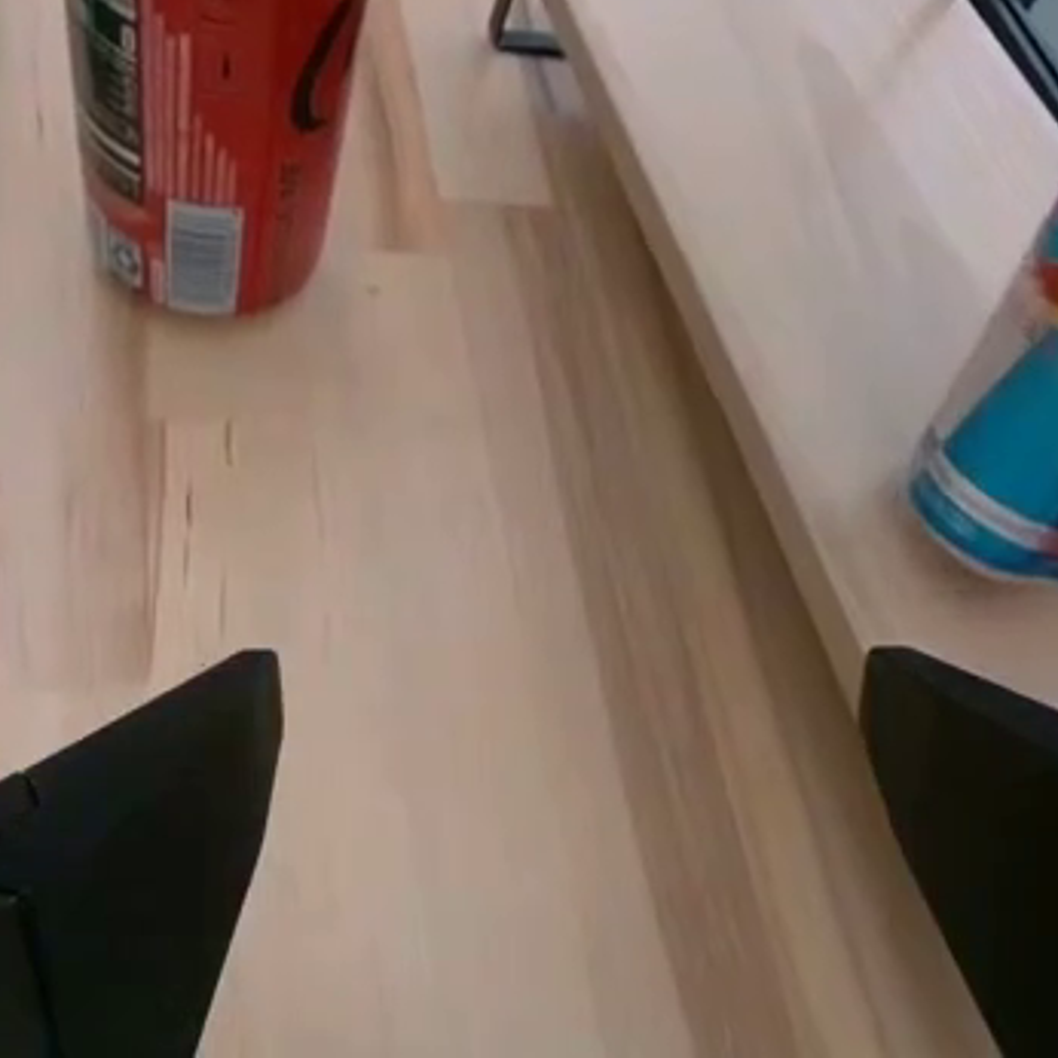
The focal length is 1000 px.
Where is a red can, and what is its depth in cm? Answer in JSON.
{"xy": [209, 35], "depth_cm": 19.8}
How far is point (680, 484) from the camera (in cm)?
29.6
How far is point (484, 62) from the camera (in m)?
0.374
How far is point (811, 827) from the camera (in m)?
0.252
